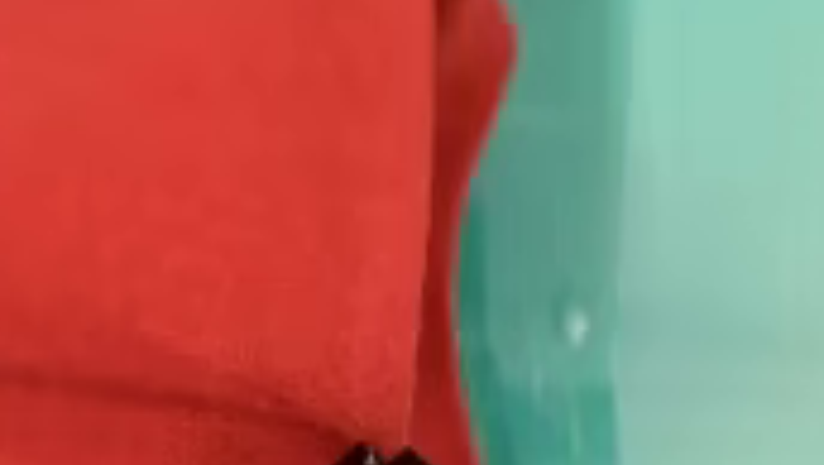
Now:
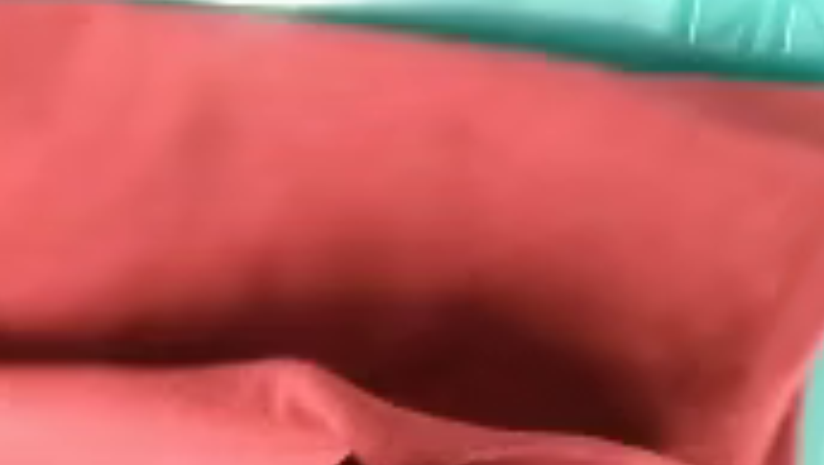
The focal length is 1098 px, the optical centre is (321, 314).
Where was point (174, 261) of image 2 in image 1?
out of view
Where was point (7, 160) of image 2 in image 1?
out of view
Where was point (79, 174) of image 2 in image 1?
out of view
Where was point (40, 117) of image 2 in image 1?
out of view
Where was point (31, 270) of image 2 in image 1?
out of view
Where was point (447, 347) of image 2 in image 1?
out of view
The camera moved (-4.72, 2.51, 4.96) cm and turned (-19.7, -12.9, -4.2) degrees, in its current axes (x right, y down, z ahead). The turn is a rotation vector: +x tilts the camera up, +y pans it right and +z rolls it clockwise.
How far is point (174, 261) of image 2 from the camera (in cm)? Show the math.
In image 1: out of view, so can't triangulate
Depth ≈ 24.2 cm
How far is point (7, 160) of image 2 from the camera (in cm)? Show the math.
In image 1: out of view, so can't triangulate
Depth ≈ 24.9 cm
